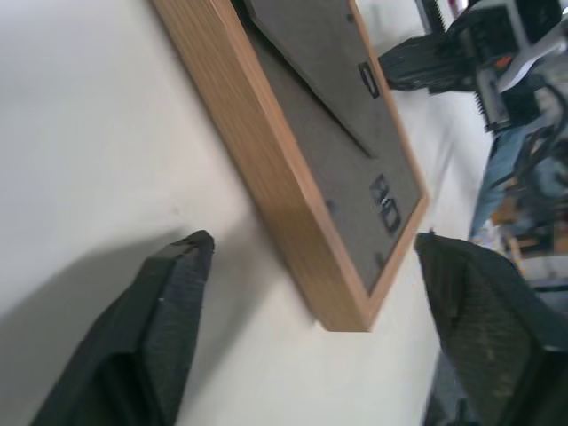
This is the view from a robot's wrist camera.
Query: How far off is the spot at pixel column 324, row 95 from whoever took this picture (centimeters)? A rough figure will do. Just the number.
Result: 14
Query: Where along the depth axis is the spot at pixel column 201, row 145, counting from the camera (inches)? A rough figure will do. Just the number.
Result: 5
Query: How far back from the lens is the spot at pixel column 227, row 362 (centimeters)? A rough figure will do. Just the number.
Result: 11
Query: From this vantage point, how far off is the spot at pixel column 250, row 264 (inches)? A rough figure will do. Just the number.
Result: 5
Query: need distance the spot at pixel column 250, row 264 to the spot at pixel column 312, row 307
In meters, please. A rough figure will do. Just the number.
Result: 0.03
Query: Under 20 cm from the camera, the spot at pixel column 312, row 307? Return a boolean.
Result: true
